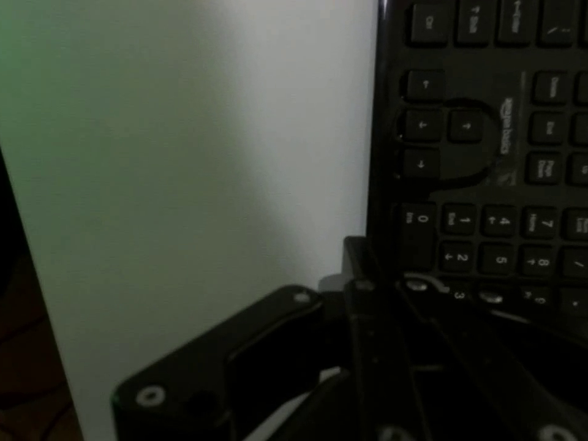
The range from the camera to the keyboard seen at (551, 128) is 21.7 cm.
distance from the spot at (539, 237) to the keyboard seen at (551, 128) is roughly 5.2 cm
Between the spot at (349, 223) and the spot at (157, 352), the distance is 12.7 cm.
